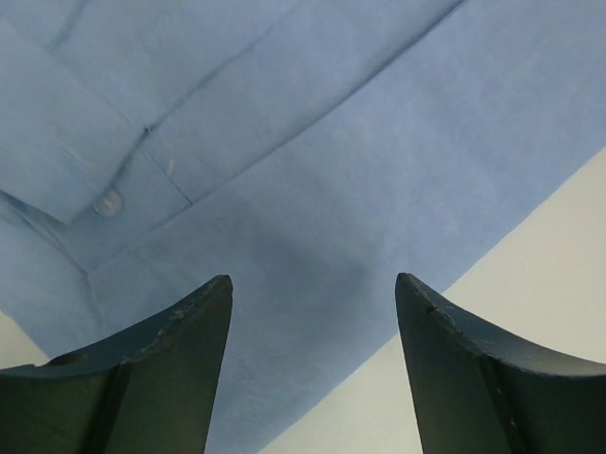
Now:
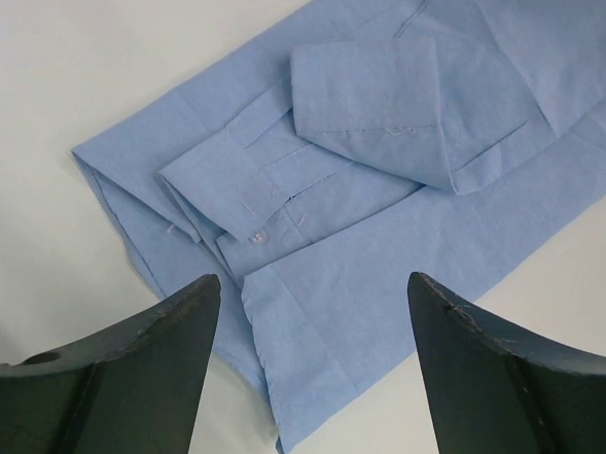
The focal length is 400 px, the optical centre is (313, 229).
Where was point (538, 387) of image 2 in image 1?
on the gripper
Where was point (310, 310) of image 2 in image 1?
hidden
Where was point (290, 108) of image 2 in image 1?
out of view
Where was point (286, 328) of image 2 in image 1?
hidden
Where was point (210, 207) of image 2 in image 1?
[5, 167]
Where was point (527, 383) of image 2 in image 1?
on the gripper
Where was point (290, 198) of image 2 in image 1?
[147, 129]
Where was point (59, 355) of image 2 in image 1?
on the gripper
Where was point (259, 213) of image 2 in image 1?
[98, 164]
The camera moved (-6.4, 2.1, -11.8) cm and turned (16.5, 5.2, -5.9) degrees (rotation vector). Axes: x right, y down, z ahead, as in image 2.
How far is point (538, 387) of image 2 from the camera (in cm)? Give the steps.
Same point in image 1: it moves with the camera, so can't triangulate
Depth ~ 6.2 cm
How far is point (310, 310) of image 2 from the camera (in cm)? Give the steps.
Same point in image 1: hidden, so can't triangulate
Depth ~ 26.8 cm
